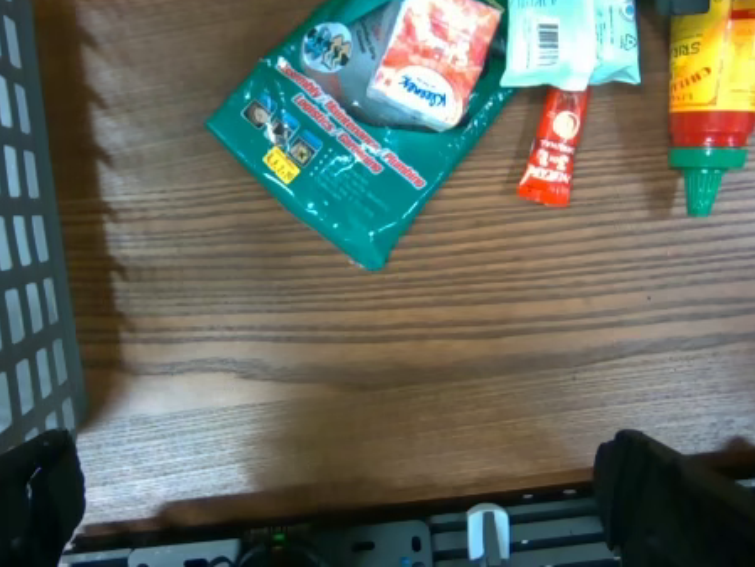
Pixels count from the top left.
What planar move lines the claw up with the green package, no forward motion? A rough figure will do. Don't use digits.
seven millimetres to the right; ten millimetres up
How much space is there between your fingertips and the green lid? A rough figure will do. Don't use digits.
three hundred twenty-five millimetres
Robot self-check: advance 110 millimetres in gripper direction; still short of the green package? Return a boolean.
true
